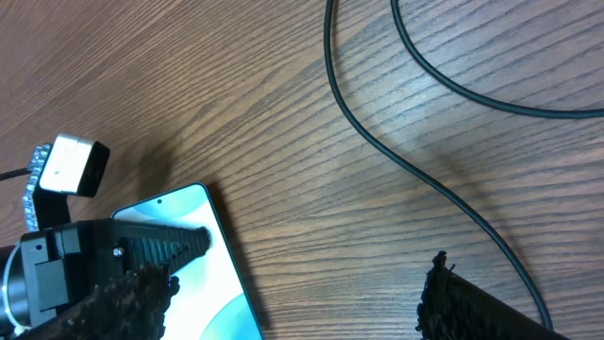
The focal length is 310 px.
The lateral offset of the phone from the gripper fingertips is 0.076 m to the left.
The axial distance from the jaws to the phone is 0.109 m.
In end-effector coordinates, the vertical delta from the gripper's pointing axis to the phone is 0.144 m down.
